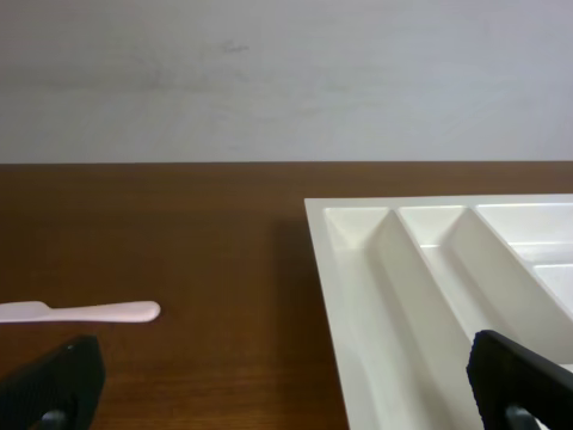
**How far is the tray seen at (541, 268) from the end of the gripper fingers? No need to be exact.**
322mm

